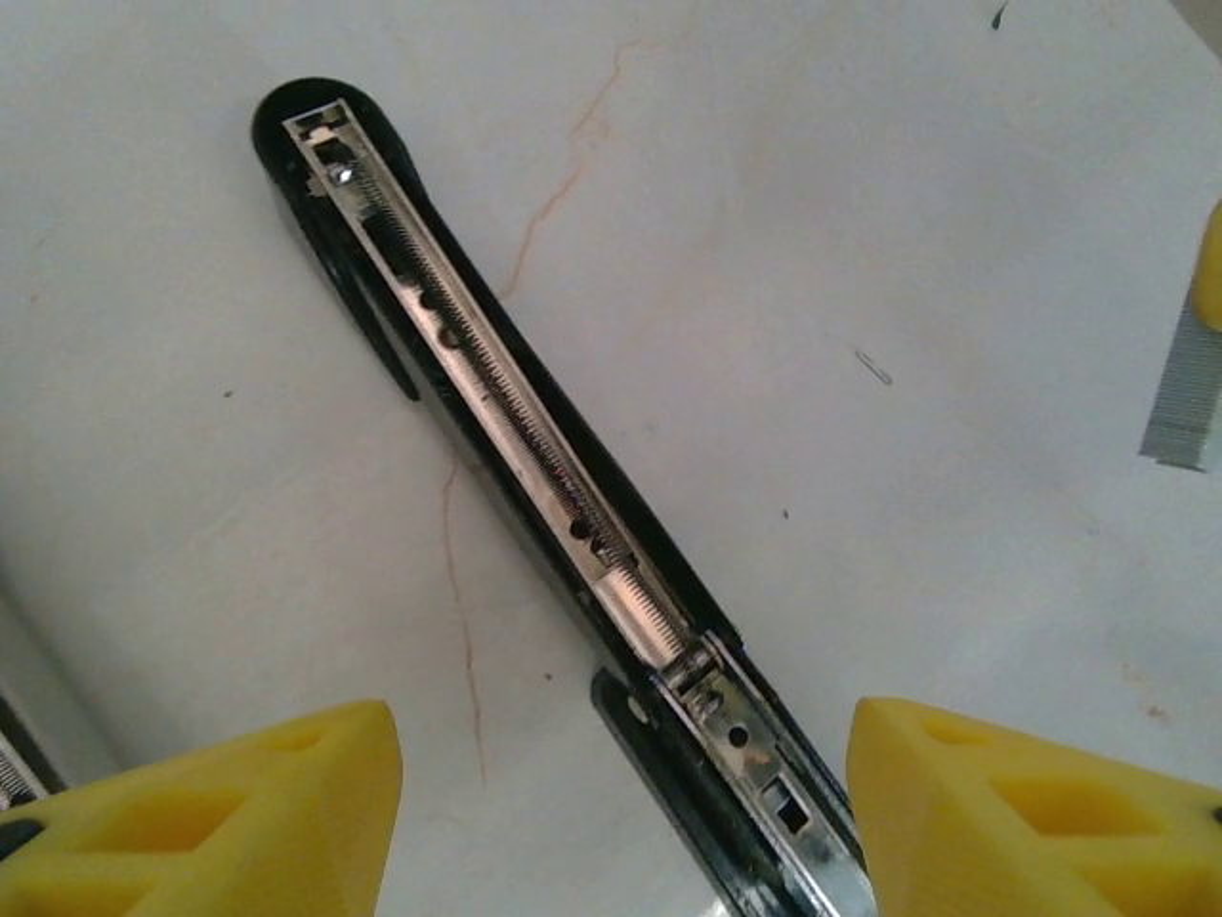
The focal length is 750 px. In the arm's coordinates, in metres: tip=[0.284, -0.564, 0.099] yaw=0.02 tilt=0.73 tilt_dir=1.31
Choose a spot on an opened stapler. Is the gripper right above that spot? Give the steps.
Opened stapler: at (518, 411)
Where the gripper would land: (543, 701)
Error right in the image ~ -0.009 m
Error up in the image ~ 0.055 m
Image right, in the arm's axes = (cos(yaw), sin(yaw)) = (cos(0.02), sin(0.02)) = (1.000, 0.020)
Image up, in the arm's axes = (-sin(yaw), cos(yaw)) = (-0.020, 1.000)
Move = error right * image right + error up * image up = -0.009 * (1.000, 0.020) + 0.055 * (-0.020, 1.000) = (-0.010, 0.055) m
New position = tip + move = (0.284, -0.564) + (-0.010, 0.055) = (0.274, -0.509) m
Length of the move = sqrt((-0.010)**2 + 0.055**2) = 0.056 m
Lined up (within 0.02 m)? 0.056 >= 0.02, so no
